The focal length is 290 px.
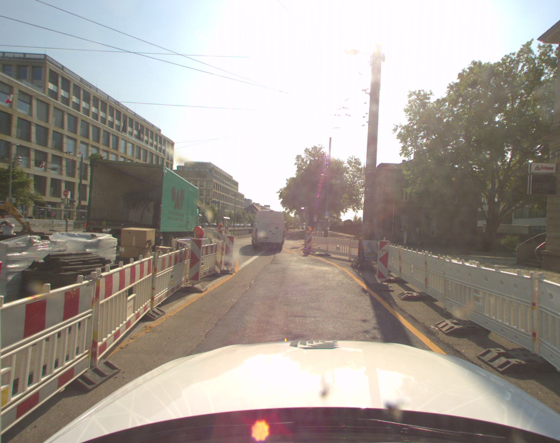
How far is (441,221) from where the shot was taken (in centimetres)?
3768

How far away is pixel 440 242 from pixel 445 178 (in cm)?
1326

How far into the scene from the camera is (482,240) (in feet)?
108

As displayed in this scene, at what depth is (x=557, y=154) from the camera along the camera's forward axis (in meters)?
11.3

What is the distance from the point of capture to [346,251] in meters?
15.3

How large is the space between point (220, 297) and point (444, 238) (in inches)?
1522

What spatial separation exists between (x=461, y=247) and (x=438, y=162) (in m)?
12.5

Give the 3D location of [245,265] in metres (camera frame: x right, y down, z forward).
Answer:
(-1.41, 1.84, 12.63)

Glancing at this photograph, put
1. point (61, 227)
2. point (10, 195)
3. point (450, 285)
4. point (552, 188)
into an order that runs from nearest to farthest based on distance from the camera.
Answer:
1. point (450, 285)
2. point (552, 188)
3. point (61, 227)
4. point (10, 195)

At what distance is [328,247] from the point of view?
1713 centimetres

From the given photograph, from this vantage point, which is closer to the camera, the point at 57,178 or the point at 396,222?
the point at 396,222

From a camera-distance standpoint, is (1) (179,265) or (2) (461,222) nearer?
(1) (179,265)

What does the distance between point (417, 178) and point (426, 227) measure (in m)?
9.61

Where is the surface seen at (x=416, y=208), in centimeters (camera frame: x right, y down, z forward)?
(1862, -179, 3812)

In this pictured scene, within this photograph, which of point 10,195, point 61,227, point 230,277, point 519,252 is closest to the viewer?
point 230,277

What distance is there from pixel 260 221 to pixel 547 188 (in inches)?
573

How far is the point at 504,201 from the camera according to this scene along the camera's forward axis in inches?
1227

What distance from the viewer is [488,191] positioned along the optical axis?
32069 millimetres

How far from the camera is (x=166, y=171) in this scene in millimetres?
12085

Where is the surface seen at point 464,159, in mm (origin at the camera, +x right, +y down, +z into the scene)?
(18966, -6189, 28282)

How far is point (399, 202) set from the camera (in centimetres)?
3817

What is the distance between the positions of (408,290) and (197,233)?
14.1 m
